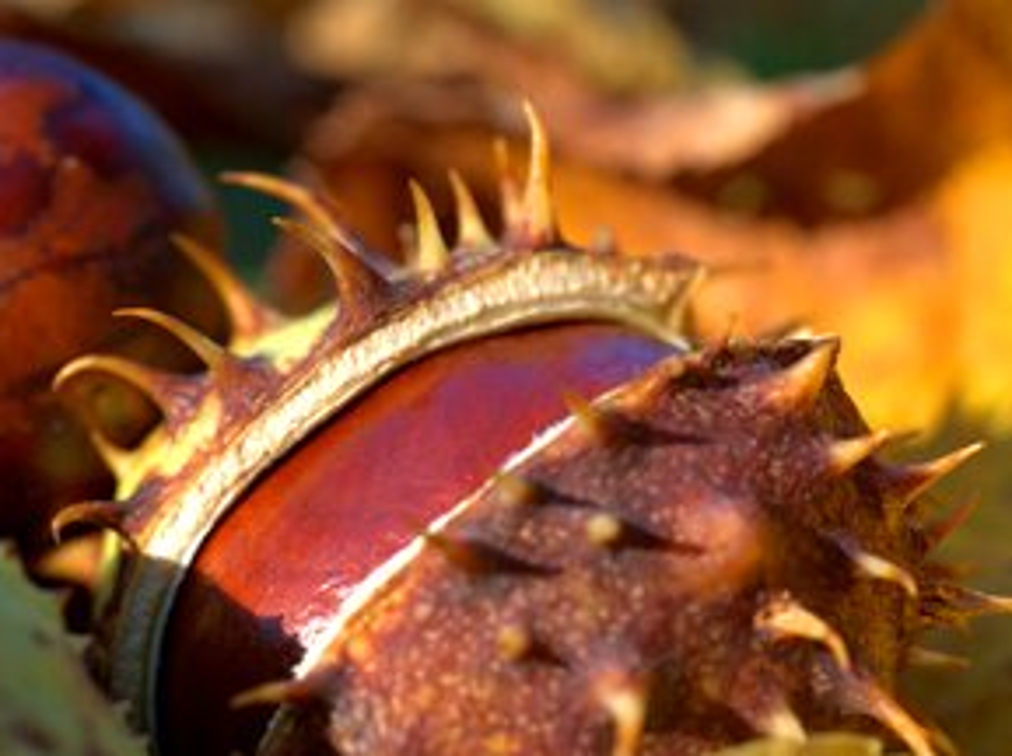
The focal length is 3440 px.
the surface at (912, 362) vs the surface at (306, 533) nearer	The surface at (306, 533)
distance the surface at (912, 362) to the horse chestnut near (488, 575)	0.103 m
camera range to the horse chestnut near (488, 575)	0.184 m
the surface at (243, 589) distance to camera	0.197 m
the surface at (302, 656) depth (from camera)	0.191 m
